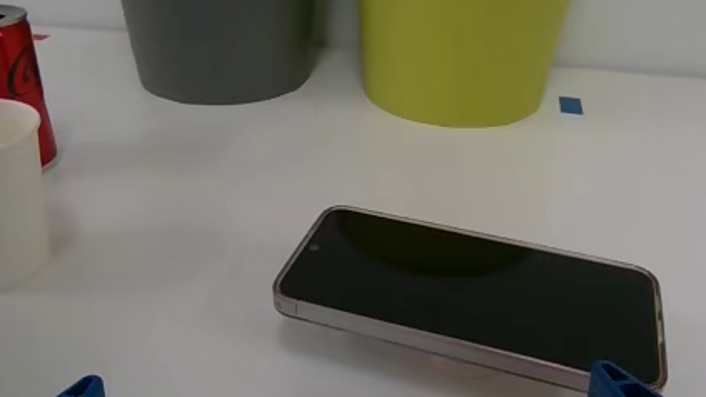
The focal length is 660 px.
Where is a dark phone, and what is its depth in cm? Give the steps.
Location: (469, 292)
Endpoints: (288, 260), (665, 341)
Size in the image = √((665 - 288)² + (341 - 260)²) = 386 px
True size ≈ 16.4 cm
Distance from the camera = focal length × true size / size in the image = 660 × 16.4 / 386 = 28.0 cm
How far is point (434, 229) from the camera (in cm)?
32.9
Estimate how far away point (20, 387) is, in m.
0.282
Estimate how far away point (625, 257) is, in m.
0.377
